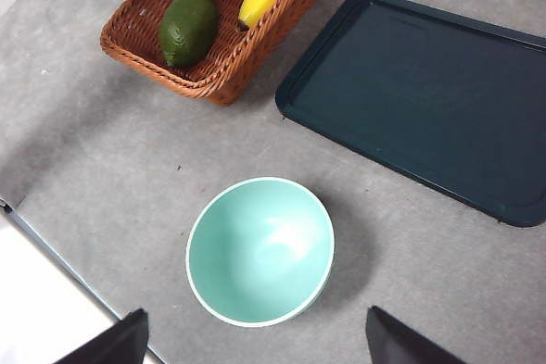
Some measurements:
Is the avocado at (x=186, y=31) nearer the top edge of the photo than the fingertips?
yes
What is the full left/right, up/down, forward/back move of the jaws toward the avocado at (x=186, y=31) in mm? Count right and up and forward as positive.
[-73, 99, 378]
